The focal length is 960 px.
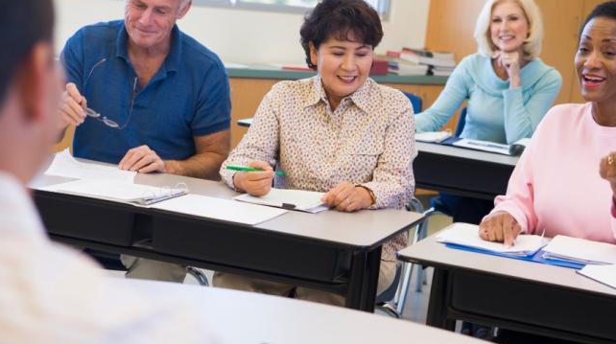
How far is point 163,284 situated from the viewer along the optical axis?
1.71 m

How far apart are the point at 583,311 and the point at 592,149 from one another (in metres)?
0.68

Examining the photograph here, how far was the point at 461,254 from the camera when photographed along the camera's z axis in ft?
7.26

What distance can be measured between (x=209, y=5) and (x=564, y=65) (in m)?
2.50

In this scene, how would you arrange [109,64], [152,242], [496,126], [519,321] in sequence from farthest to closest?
[496,126] → [109,64] → [152,242] → [519,321]

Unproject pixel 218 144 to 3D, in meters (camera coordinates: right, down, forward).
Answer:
(-0.30, -0.09, 3.19)

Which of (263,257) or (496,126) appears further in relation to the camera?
(496,126)

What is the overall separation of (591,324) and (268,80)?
11.6ft

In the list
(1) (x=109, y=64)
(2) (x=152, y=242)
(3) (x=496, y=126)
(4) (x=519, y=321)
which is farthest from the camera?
(3) (x=496, y=126)

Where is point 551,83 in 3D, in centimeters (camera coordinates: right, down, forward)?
(110, -40, 431)

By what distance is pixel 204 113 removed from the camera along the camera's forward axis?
315 centimetres

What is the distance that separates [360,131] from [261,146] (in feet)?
0.99

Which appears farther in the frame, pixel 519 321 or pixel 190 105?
pixel 190 105

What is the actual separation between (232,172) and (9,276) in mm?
2113

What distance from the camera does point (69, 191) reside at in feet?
8.23

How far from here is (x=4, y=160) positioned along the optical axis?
64 centimetres

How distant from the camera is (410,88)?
6.02 metres

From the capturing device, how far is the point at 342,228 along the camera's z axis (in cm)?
238

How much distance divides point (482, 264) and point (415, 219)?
444 millimetres

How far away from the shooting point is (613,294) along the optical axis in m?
1.97

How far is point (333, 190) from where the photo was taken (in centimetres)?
261

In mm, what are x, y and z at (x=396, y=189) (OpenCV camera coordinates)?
(252, 49, 2735)

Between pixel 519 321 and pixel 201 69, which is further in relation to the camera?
pixel 201 69
